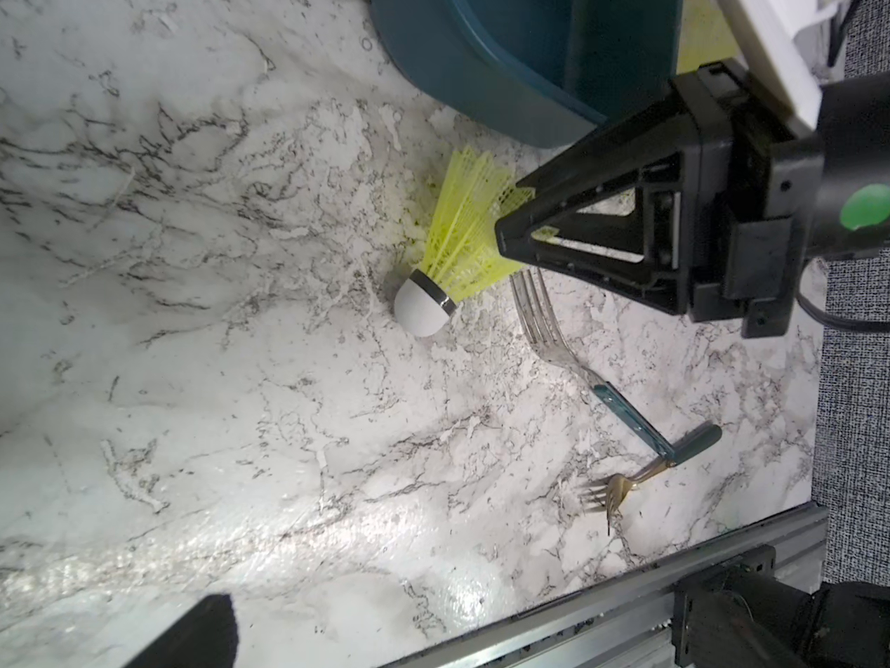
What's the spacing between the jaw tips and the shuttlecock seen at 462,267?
Approx. 0.147 m
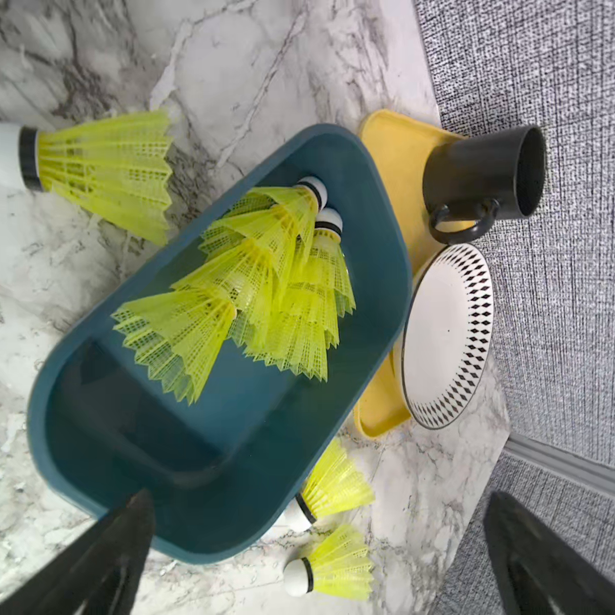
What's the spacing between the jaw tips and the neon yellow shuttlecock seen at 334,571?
Approx. 0.288 m
